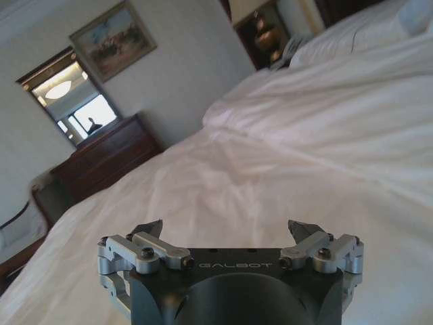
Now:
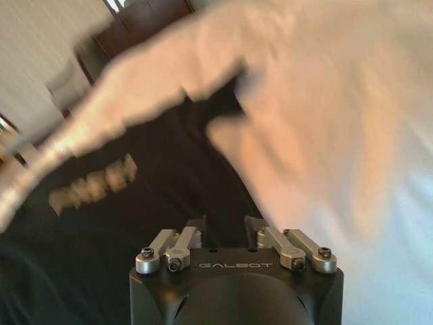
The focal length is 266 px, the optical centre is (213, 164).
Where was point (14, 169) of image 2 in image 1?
out of view
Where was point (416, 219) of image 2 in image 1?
out of view
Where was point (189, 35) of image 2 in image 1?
[140, 193]
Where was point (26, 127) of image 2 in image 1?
out of view
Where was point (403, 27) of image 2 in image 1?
out of view
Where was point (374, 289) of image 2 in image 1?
out of view
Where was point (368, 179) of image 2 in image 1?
out of view
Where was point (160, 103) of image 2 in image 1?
out of view
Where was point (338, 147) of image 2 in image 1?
out of view
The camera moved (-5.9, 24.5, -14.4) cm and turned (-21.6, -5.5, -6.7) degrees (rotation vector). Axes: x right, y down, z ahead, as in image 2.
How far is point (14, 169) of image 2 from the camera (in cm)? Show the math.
In image 1: out of view, so can't triangulate
Depth by eye ≈ 378.5 cm
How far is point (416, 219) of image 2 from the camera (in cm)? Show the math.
In image 1: out of view, so can't triangulate
Depth by eye ≈ 23.5 cm
